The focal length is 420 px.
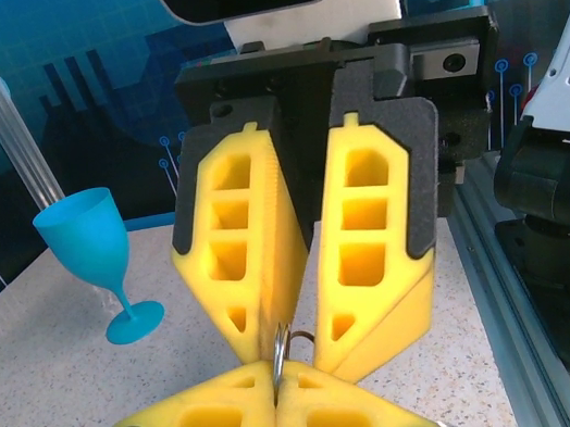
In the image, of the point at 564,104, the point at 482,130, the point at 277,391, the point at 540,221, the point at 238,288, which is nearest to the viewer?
the point at 277,391

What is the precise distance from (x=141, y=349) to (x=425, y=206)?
0.445 metres

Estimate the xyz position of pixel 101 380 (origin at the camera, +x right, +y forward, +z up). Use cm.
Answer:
(-19.5, 43.4, -17.8)

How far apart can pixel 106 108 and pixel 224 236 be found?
27.61 inches

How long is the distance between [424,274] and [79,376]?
47.3 cm

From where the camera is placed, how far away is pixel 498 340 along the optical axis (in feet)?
1.175

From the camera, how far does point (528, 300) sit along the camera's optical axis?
0.389 metres

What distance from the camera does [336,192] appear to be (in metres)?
0.099

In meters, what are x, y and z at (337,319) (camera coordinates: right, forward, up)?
(0.011, 0.092, -0.023)

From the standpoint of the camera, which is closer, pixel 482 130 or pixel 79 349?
pixel 482 130

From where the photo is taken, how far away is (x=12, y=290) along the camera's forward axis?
2.197ft

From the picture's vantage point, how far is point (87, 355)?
1.562ft

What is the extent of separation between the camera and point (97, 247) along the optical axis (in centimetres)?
42.6

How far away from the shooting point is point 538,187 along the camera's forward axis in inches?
12.96

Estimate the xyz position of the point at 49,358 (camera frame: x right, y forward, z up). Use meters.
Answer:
(-0.284, 0.490, -0.174)

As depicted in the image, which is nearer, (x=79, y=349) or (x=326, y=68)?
(x=326, y=68)

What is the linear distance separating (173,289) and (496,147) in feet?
1.710

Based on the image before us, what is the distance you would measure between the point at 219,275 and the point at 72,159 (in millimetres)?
775

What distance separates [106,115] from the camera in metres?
0.723

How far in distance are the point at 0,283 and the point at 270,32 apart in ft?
2.475

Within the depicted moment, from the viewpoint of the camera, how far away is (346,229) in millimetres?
102

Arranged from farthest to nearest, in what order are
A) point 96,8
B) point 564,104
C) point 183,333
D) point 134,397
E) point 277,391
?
point 96,8
point 183,333
point 134,397
point 564,104
point 277,391

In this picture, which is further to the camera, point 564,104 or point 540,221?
point 540,221
